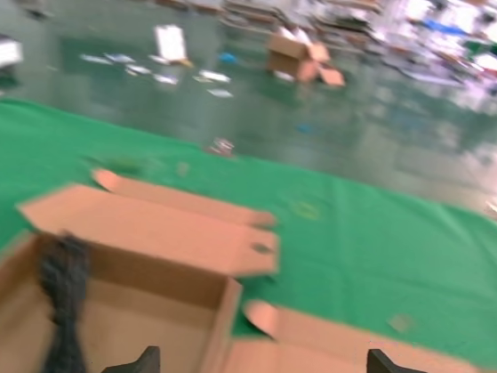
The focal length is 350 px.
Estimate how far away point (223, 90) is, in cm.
370.9
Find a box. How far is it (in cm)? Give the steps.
Pixel: (293, 58)
Endpoints: (268, 53), (318, 64)
Span in the image = sqrt((318 - 268)**2 + (64 - 53)**2) = 51 px
Physical span ~ 60.2 cm
Distance = focal length * physical span / span in the image = 350 * 60.2 / 51 = 413.1 cm
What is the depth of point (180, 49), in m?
3.932
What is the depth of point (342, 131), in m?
3.361
